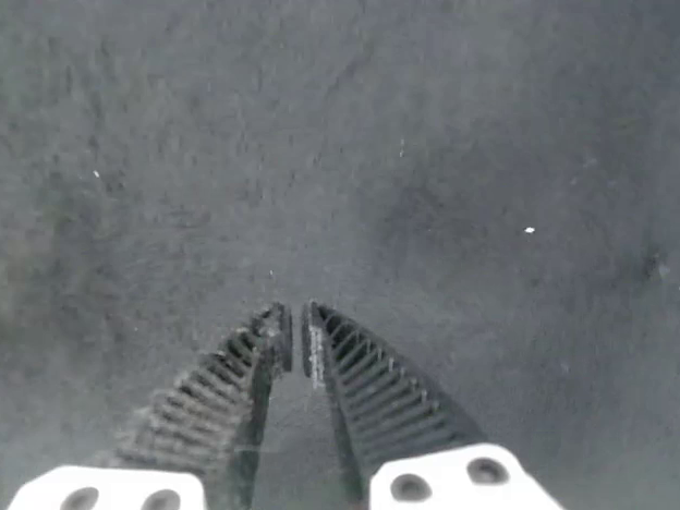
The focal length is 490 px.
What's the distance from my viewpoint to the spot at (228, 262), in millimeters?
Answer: 160 mm
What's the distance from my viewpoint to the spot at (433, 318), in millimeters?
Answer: 172 mm
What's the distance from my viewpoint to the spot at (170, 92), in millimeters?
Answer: 145 mm
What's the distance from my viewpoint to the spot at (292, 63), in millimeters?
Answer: 147 mm
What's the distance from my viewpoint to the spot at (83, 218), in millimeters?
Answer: 152 mm
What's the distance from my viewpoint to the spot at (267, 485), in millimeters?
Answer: 185 mm
